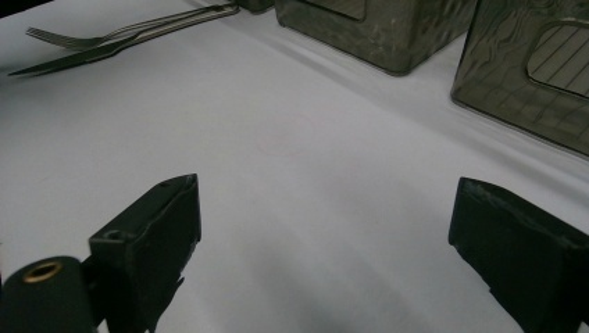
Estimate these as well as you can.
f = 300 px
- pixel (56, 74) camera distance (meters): 0.294
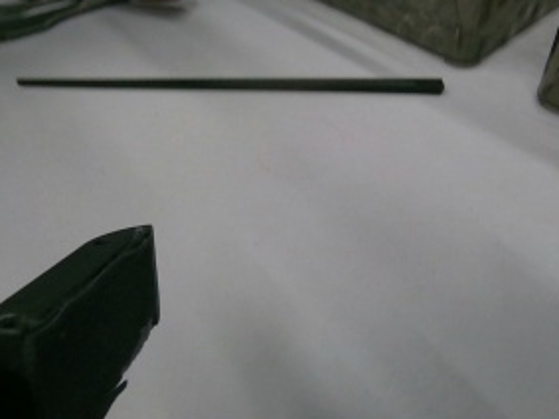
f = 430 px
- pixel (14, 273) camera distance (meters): 0.176
